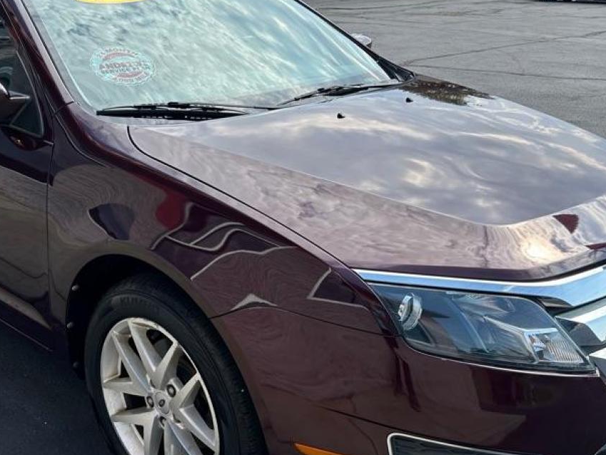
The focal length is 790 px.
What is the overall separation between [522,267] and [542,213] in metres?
0.29

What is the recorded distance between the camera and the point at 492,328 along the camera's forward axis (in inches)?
72.9

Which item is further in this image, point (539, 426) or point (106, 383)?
point (106, 383)

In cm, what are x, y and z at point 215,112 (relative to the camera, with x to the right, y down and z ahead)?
(-30, -39, 266)

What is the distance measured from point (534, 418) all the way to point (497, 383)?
0.41 ft

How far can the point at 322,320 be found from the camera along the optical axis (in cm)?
189

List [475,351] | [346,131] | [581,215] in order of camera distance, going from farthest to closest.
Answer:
[346,131], [581,215], [475,351]

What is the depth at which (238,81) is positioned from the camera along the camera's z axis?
2.96 meters

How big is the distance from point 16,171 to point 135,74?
535mm

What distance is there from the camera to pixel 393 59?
12083mm

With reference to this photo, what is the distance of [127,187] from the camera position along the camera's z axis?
2256mm

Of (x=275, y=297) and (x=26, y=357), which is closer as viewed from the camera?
(x=275, y=297)

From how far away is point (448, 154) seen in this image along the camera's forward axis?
248 centimetres

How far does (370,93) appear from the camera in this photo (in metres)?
3.14

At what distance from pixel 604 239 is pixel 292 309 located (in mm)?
857

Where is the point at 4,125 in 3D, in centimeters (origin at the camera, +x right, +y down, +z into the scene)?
(-102, -35, 265)

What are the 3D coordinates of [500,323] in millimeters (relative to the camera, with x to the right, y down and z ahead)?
(450, 219, 1856)

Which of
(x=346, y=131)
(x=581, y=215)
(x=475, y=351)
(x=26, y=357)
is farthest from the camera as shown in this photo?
(x=26, y=357)

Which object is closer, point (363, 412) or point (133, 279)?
point (363, 412)

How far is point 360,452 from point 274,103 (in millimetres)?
1384

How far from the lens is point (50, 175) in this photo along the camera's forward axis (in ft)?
8.19

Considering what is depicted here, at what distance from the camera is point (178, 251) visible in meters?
2.11

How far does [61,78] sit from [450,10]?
2119cm
